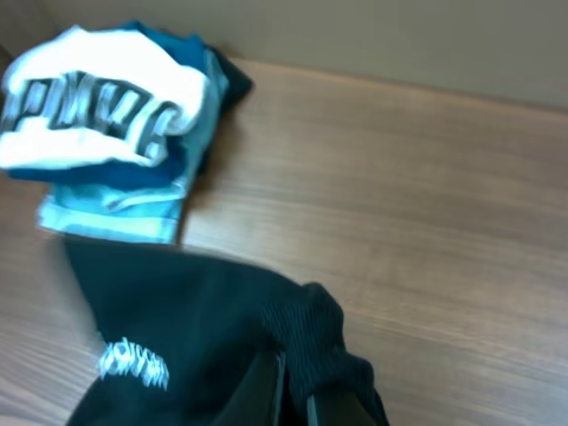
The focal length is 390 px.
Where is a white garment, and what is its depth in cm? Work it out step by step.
Position in the image: (63, 108)
Opposite edges: (7, 97), (204, 97)
Apparent span = 204 - 7 = 197 px
Real span ≈ 25.9 cm
Distance = focal length * real span / apparent span = 390 * 25.9 / 197 = 51.3 cm
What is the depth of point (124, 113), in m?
0.47
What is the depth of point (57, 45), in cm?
52.1
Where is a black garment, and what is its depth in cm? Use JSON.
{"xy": [283, 359], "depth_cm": 7.7}
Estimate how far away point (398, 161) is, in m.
0.57
